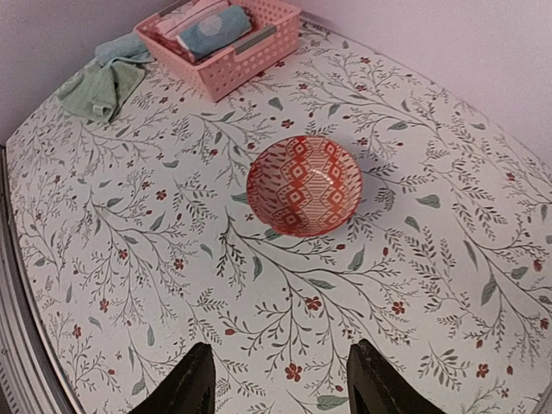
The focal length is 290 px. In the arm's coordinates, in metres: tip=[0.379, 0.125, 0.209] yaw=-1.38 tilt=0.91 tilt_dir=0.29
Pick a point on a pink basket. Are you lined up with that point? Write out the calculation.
Pink basket: pixel (274, 39)
Going straight down, the gripper lands at: (307, 344)
Gap right in the image ≈ -0.018 m
Gap up in the image ≈ 0.423 m
Image right, in the arm's axes = (cos(yaw), sin(yaw)) = (cos(-1.38), sin(-1.38)) = (0.190, -0.982)
Image up, in the arm's axes = (-sin(yaw), cos(yaw)) = (0.982, 0.190)
Move = gap right * image right + gap up * image up = -0.018 * (0.190, -0.982) + 0.423 * (0.982, 0.190) = (0.412, 0.098) m
Goal = tip + move = (0.379, 0.125) + (0.412, 0.098) = (0.791, 0.223) m
Length of the move = sqrt(0.412^2 + 0.098^2) = 0.423 m
Lined up (within 0.02 m)? 0.423 >= 0.02, so no
